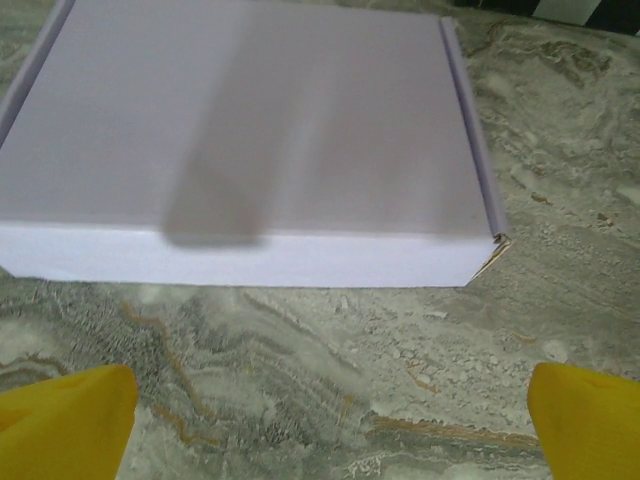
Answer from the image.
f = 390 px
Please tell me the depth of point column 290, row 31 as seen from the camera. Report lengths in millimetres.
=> ~196 millimetres.
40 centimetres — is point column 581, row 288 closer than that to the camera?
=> Yes.
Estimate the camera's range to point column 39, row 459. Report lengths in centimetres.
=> ~6.5 centimetres.
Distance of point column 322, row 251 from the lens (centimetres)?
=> ~15.1 centimetres.
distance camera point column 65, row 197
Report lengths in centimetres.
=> ~14.1 centimetres.
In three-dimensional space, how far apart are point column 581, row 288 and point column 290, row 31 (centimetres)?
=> ~19.0 centimetres.
